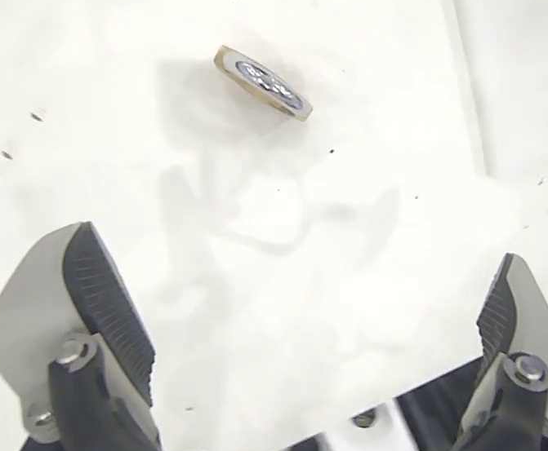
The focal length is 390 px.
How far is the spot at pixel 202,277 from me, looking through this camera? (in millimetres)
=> 227 millimetres
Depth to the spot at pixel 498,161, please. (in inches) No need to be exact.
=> 9 inches
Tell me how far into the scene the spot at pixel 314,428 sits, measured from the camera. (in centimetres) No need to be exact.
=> 28 centimetres
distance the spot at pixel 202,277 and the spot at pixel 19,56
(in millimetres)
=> 136 millimetres
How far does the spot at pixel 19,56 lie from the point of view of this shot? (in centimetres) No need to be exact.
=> 18 centimetres
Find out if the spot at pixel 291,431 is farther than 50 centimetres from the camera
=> no
